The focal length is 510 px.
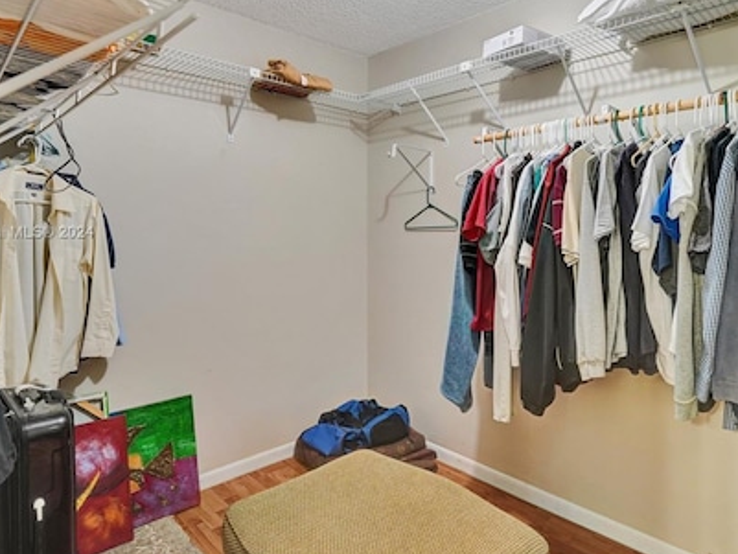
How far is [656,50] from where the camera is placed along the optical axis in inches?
70.8

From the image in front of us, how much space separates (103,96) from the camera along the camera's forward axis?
7.58ft

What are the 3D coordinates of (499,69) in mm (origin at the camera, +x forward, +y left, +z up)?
(2340, -643, 1020)

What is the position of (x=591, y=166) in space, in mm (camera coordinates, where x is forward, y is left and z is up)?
(1630, -771, 381)

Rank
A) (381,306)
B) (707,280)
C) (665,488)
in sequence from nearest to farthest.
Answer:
(707,280), (665,488), (381,306)

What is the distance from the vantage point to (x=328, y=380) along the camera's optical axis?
3.16m

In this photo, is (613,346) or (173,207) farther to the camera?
(173,207)

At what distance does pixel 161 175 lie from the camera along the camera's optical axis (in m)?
2.52

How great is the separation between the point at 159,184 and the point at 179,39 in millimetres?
701

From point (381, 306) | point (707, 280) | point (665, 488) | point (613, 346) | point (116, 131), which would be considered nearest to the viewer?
point (707, 280)

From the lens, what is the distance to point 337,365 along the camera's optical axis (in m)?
3.19

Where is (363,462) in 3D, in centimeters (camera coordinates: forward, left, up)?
(171, 0, -59)

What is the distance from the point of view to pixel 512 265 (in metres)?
1.80

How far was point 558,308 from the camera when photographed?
168 centimetres

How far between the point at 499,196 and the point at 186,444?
189cm

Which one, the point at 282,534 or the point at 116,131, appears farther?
the point at 116,131

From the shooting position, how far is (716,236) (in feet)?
4.23

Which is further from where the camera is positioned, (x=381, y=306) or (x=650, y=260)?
(x=381, y=306)

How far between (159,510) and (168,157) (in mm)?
1598

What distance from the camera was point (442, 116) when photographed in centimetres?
272

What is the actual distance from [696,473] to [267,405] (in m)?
2.09

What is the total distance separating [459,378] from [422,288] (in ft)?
3.04

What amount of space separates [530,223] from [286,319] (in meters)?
1.64
